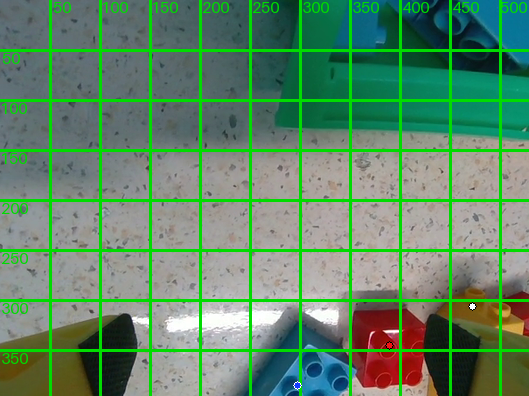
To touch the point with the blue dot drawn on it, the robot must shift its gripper 8 millimetres right, 70 millimetres down and 35 millimetres forward.
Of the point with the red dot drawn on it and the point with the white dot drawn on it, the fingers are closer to the point with the red dot drawn on it.
